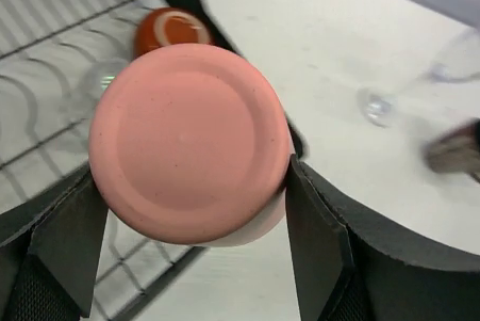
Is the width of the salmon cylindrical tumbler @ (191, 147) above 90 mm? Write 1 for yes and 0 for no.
0

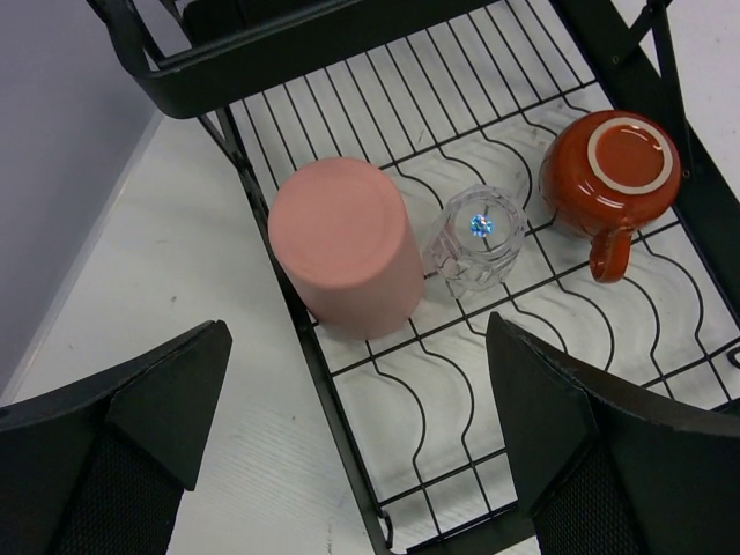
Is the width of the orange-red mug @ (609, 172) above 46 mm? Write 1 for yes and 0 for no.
1

